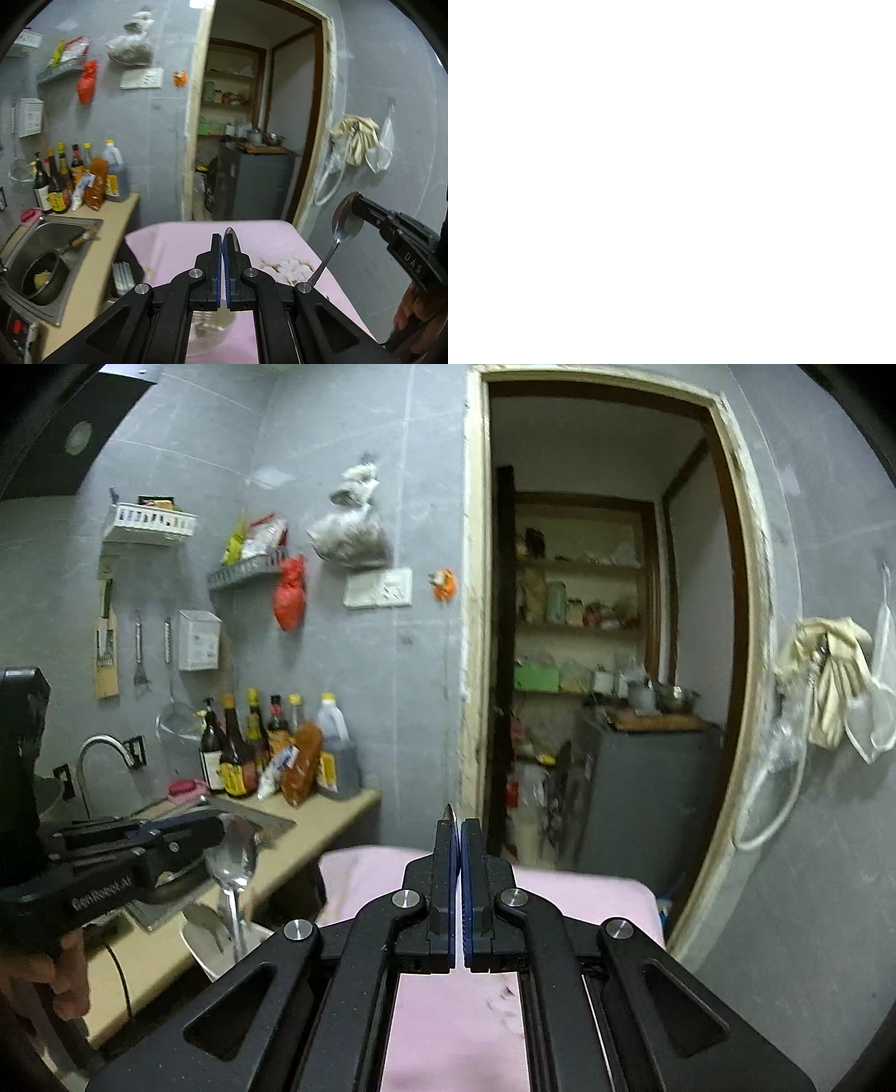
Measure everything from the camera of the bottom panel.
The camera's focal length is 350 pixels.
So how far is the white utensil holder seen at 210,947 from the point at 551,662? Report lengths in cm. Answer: 202.9 cm
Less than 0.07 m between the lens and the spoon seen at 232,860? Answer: No
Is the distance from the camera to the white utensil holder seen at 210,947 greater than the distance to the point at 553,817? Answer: No
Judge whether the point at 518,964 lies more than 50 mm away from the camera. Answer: Yes
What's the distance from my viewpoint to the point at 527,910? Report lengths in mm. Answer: 73 mm
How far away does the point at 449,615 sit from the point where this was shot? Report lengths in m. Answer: 0.723 m
